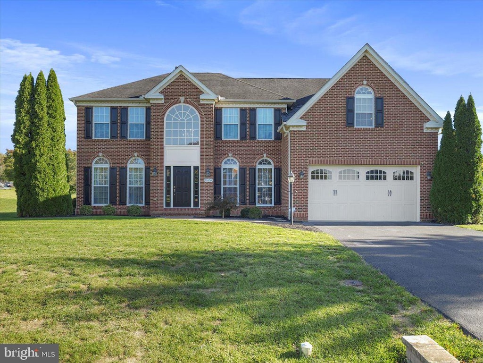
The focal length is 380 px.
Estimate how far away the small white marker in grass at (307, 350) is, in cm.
369.9
